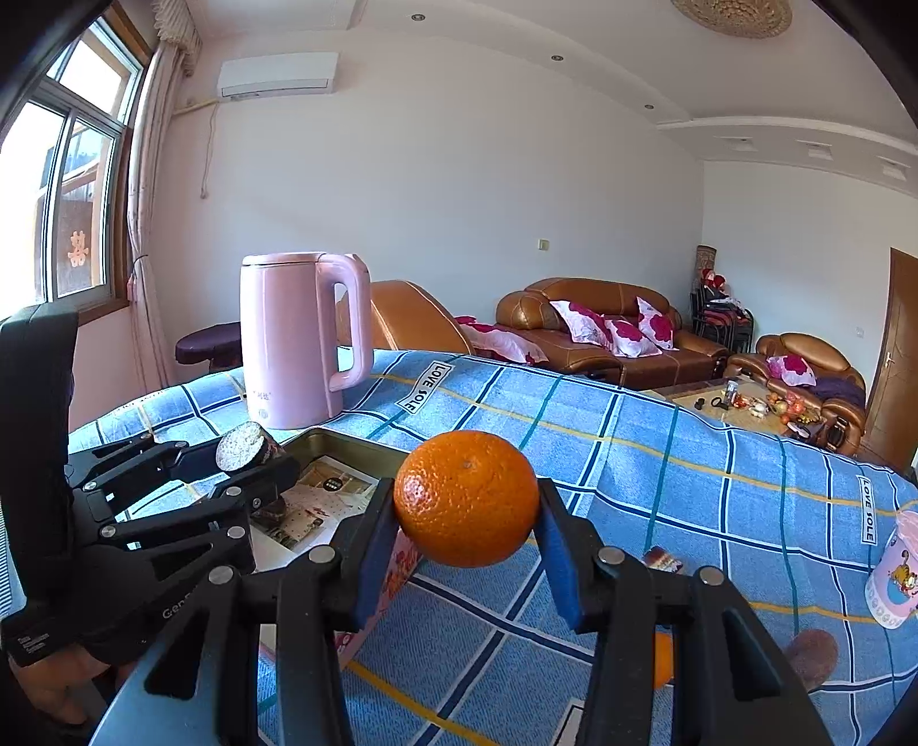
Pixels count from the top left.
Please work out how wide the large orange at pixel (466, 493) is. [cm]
4.4
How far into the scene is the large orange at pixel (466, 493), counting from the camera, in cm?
9.7
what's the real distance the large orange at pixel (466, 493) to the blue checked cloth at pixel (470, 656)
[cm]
14.1
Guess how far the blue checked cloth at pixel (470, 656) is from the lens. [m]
0.164
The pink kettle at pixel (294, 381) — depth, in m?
0.392
